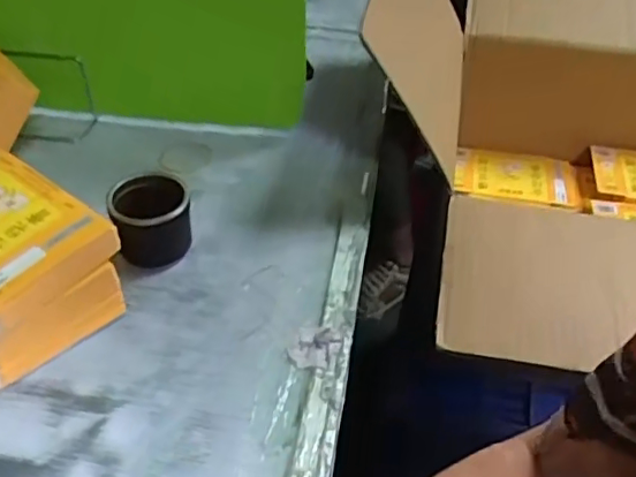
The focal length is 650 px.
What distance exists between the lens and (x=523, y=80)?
78.7 cm

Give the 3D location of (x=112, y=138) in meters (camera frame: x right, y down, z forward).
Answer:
(-0.216, -0.105, 0.685)

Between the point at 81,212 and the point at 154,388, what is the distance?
0.462 ft

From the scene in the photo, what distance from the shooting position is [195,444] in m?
0.436

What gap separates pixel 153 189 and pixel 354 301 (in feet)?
0.631

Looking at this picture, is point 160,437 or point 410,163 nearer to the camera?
point 160,437

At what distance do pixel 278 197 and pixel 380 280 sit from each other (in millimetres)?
724

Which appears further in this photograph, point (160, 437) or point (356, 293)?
point (356, 293)

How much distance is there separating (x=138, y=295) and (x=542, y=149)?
608 mm

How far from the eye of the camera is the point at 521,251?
1.825 feet

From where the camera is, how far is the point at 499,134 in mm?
881

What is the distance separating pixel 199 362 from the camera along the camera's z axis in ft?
1.575

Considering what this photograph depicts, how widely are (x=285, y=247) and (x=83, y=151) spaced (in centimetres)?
26.5

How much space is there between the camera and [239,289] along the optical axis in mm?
544

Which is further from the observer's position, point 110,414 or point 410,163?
point 410,163

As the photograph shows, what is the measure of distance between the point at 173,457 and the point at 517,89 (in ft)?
1.985

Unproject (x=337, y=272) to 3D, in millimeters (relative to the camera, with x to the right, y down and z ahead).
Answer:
(16, 29, 554)

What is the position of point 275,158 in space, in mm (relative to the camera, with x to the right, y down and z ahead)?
(-43, -83, 671)

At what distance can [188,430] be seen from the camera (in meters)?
0.442

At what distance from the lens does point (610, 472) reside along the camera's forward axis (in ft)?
0.913

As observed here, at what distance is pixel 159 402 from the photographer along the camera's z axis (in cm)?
45.7

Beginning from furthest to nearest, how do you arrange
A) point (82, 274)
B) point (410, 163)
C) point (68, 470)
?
point (410, 163) → point (82, 274) → point (68, 470)

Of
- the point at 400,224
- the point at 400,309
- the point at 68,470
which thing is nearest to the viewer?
the point at 68,470
